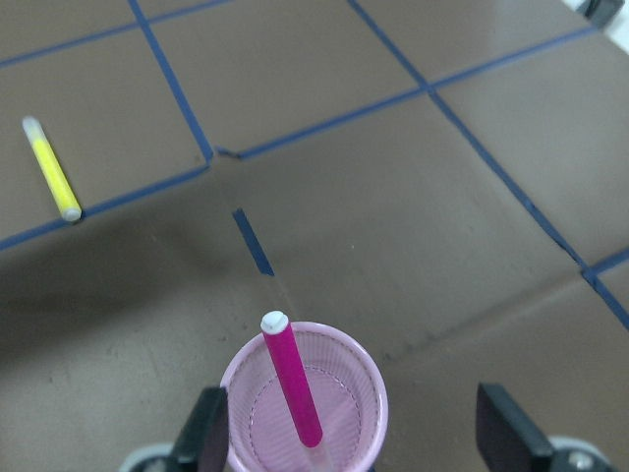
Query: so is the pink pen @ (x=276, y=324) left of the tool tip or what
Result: yep
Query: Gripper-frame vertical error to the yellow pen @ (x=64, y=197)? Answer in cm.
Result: up by 7
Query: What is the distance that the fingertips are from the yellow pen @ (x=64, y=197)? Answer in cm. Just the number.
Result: 35
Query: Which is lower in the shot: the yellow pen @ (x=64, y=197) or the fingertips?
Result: the fingertips
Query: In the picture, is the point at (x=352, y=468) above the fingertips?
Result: nope
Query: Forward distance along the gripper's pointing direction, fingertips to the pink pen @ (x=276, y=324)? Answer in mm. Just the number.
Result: 80
